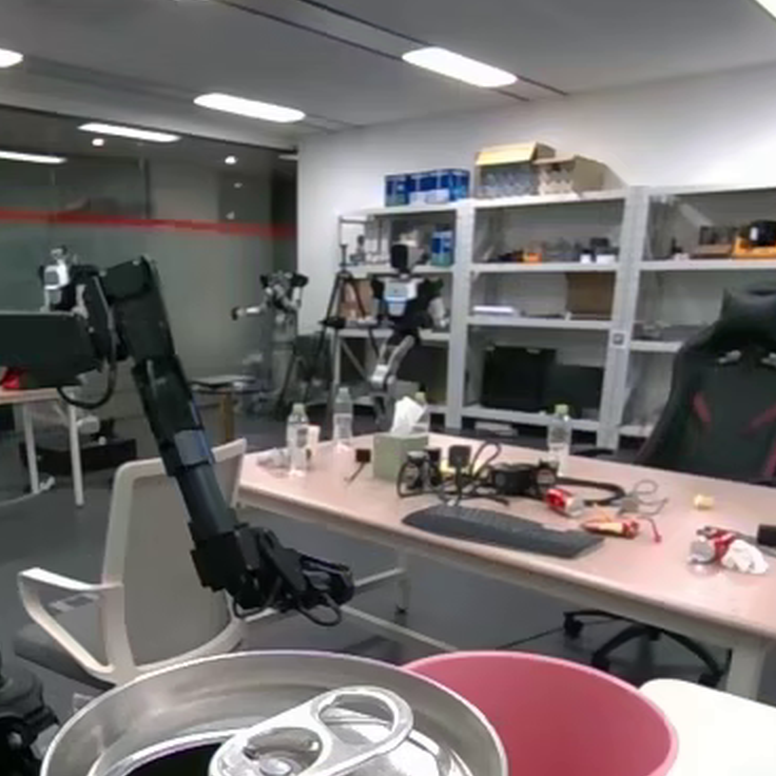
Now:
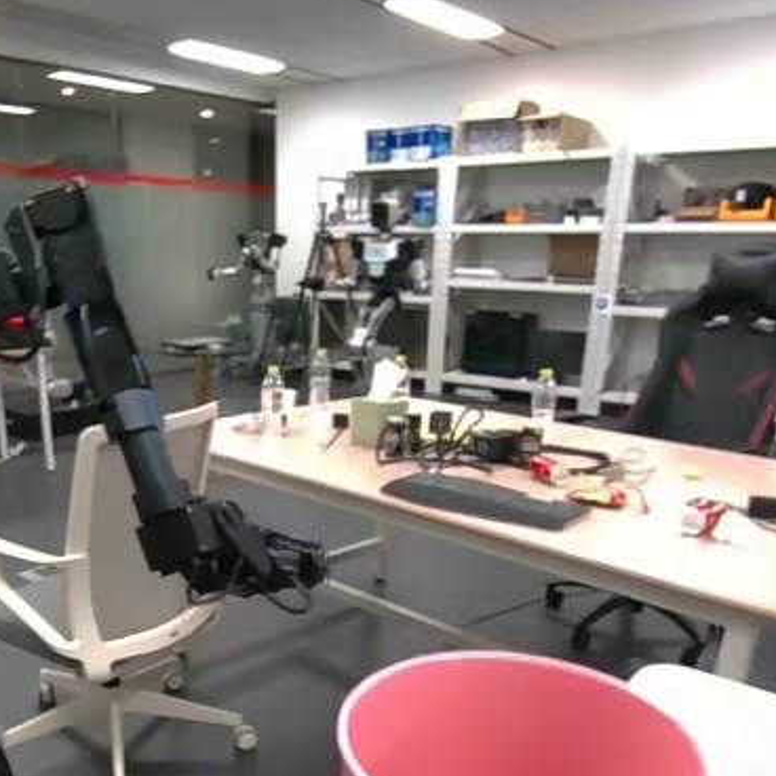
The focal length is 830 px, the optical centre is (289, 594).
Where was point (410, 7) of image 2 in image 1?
[427, 58]
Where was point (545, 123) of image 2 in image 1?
[560, 166]
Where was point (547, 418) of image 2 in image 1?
[562, 451]
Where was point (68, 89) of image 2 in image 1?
[98, 140]
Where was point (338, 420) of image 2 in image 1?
[361, 455]
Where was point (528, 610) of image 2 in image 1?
[547, 638]
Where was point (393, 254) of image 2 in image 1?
[412, 293]
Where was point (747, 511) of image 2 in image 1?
[756, 539]
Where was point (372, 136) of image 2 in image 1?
[391, 180]
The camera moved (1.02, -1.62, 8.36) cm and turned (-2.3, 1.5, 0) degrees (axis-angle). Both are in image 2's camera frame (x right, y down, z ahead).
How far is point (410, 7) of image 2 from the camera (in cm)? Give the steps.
Match in image 1: (427, 58)
Lens distortion: small
Without the rotation = (427, 58) rotated by (2.3, -1.5, 0) degrees = (408, 12)
Parallax in y = 12 - 7 = 5 px, too small to triangulate
Estimated depth: about 560.9 cm
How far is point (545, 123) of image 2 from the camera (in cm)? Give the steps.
Match in image 1: (560, 166)
Lens distortion: small
Without the rotation = (560, 166) rotated by (2.3, -1.5, 0) degrees = (542, 127)
Parallax in y = 127 - 123 = 4 px, too small to triangulate
Estimated depth: about 638.3 cm
